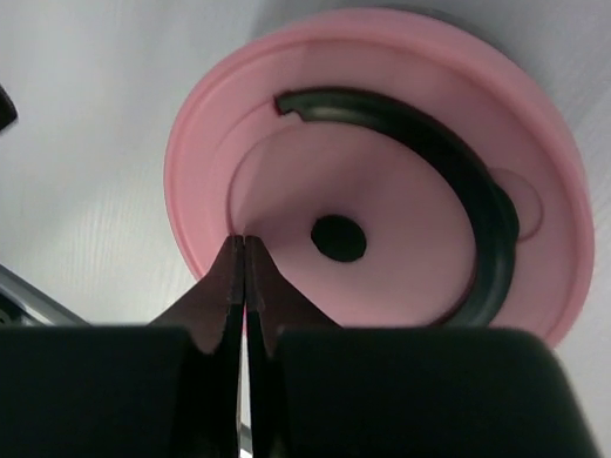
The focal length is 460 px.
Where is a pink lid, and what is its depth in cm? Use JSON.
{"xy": [249, 169], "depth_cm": 13.5}
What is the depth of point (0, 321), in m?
0.369
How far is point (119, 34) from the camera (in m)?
0.222
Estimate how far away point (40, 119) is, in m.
0.268
